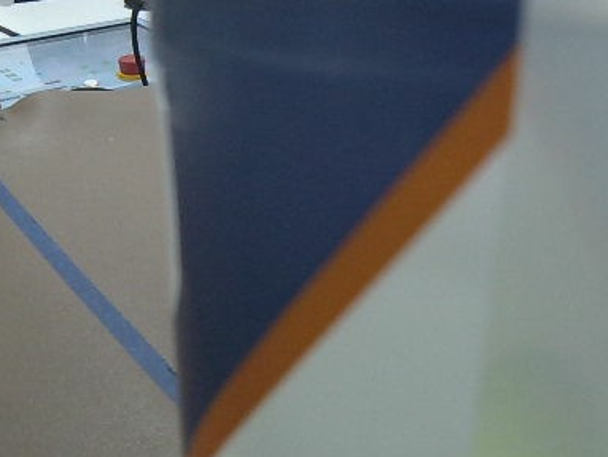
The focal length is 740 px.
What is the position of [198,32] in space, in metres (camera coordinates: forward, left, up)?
(0.185, 0.026, 0.049)

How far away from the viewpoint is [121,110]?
563 mm

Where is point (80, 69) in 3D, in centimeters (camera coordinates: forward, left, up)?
(85.2, 25.3, 18.1)

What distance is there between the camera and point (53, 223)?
42.4cm

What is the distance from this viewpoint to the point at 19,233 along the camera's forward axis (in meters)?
0.415

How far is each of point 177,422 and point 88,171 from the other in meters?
0.231

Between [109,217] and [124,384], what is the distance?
14.2 cm

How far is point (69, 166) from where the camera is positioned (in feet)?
1.591

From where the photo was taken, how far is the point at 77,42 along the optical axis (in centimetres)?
93.8

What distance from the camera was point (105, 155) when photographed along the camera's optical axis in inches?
19.70

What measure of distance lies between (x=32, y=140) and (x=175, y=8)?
13.93 inches

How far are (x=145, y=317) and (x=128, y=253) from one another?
0.057m

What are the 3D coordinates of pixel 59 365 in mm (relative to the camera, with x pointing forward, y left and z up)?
(326, 104, -59)

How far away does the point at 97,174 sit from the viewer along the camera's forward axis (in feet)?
1.562

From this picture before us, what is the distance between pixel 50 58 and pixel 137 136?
0.420 metres

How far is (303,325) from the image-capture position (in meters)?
0.200

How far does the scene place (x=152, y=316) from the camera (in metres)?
0.357

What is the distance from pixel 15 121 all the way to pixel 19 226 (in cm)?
14.1

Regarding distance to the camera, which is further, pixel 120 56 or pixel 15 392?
pixel 120 56
